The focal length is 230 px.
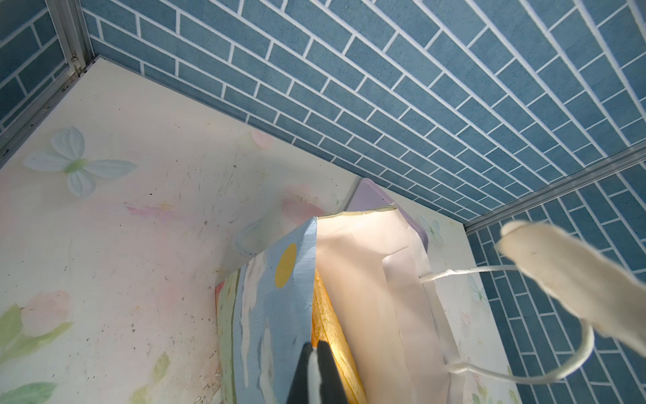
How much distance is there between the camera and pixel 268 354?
5.15 inches

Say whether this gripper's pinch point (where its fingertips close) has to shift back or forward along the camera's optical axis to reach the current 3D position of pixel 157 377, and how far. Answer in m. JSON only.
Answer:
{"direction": "forward", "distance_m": 0.191}

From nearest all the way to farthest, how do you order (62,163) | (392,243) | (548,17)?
1. (392,243)
2. (62,163)
3. (548,17)

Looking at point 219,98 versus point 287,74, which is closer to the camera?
point 287,74

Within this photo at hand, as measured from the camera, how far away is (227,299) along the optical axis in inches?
10.35

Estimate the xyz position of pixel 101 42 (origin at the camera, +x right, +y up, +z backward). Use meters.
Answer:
(-0.389, 0.304, -0.415)

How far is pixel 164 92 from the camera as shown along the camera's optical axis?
0.471 metres

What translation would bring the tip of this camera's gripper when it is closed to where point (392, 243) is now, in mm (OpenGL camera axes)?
(73, 31, -118)

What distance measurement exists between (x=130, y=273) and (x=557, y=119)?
894mm

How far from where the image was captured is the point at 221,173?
0.453 meters

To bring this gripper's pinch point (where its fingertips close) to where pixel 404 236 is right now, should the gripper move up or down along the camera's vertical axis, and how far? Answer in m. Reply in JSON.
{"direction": "up", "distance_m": 0.037}

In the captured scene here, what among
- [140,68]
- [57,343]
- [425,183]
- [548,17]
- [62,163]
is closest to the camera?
[57,343]

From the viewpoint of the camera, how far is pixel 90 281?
0.293 metres

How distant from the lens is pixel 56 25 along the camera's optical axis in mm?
369

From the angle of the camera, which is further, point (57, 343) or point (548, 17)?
point (548, 17)

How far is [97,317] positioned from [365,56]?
1.842ft

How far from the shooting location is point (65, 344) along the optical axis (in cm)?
25.9

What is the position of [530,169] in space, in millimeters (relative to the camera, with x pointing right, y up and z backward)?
(631, 140, -664)

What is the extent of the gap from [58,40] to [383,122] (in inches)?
24.28

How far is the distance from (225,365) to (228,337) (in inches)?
1.65

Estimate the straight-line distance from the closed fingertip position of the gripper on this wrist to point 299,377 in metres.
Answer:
0.022

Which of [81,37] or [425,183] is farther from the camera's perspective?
[425,183]

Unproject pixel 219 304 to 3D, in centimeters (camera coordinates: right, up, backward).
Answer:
(-13.0, -10.5, -30.8)

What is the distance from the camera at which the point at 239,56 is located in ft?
1.413

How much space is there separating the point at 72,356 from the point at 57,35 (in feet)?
1.550

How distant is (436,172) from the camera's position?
678 mm

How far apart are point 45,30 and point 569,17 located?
2.761 ft
